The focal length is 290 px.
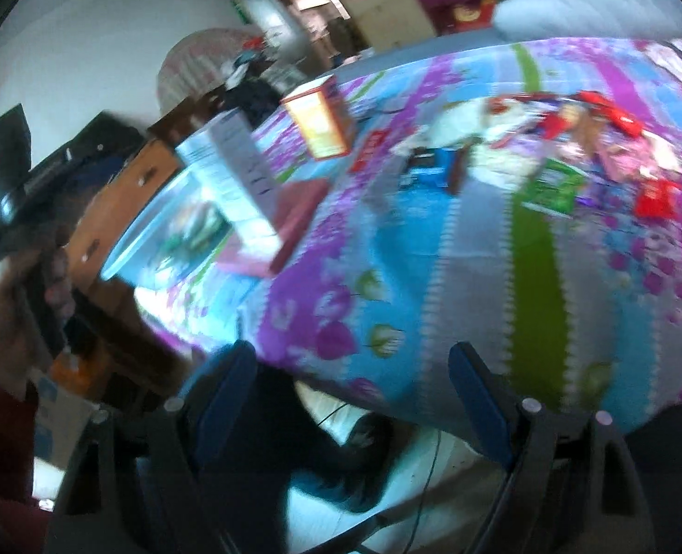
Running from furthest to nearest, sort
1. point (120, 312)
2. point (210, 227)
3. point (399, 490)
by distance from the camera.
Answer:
point (120, 312) > point (399, 490) > point (210, 227)

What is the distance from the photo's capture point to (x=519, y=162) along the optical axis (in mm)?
239

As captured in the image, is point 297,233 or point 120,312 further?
point 120,312

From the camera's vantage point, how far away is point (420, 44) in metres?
0.877

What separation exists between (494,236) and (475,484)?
22.23 inches

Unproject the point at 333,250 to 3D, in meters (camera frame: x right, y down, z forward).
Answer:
(-0.009, -0.030, 0.318)

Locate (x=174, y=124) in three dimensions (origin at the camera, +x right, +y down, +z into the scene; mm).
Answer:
(-1161, -1050, 1530)

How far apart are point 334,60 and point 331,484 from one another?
4.766m

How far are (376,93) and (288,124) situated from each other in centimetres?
30.9

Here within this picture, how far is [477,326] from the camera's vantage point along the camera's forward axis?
0.190 meters

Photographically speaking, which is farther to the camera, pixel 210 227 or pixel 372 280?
pixel 210 227

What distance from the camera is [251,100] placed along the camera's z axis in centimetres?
168.1

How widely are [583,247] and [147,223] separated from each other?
812 mm

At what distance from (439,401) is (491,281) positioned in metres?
0.102

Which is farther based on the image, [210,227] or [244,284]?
[210,227]

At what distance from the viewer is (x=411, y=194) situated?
32.4cm

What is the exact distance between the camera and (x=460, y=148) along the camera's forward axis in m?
0.287

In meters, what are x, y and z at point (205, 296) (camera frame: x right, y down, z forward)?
(-0.202, 0.029, 0.389)

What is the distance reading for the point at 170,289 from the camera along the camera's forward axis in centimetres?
47.2

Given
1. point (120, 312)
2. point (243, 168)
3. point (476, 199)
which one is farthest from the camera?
point (120, 312)

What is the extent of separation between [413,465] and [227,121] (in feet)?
2.466

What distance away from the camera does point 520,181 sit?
0.779 feet

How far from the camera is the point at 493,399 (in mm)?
72
